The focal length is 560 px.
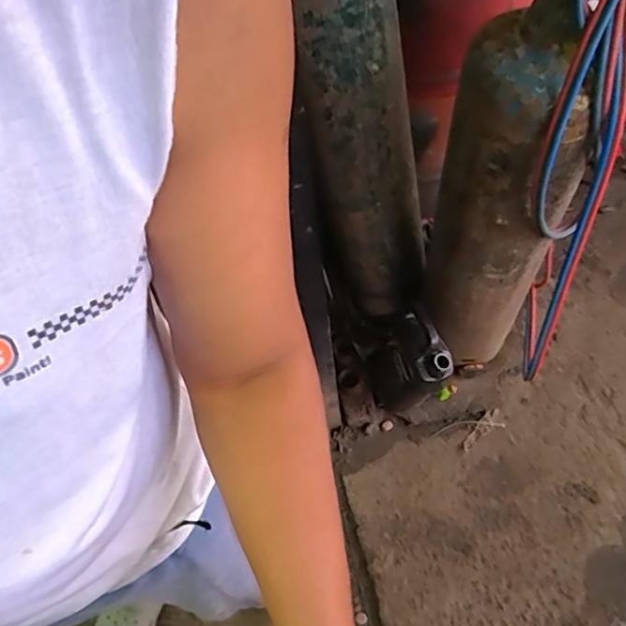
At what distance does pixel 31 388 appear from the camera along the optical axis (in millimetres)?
251

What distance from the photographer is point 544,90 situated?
80.0 centimetres

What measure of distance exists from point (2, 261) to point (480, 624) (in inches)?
50.37

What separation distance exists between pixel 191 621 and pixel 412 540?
53.7 centimetres

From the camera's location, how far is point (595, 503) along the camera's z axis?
1.265 meters

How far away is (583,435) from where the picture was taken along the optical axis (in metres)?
1.373

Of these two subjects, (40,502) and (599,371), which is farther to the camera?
(599,371)

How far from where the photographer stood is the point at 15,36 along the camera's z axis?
0.185 meters

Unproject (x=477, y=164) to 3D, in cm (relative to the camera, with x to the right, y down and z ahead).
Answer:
(28.3, -25.1, 94.9)

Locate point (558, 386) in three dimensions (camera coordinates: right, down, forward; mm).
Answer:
(664, 198, 1436)

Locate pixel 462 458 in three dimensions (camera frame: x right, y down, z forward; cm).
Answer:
(38.3, 37.2, 137.0)

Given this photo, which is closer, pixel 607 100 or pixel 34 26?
pixel 34 26

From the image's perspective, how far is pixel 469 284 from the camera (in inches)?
45.61

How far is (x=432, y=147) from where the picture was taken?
4.461 feet

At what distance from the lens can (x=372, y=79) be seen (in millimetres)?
1044

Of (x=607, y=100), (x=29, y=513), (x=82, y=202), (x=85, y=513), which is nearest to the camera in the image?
(x=82, y=202)

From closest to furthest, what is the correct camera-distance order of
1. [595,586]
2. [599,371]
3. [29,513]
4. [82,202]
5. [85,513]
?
[82,202] < [29,513] < [85,513] < [595,586] < [599,371]

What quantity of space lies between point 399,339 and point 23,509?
1019 millimetres

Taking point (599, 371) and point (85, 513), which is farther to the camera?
point (599, 371)

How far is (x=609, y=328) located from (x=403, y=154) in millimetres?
806

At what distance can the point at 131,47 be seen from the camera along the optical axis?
0.663ft

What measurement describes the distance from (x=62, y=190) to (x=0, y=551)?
22.4 centimetres

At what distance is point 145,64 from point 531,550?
4.411ft
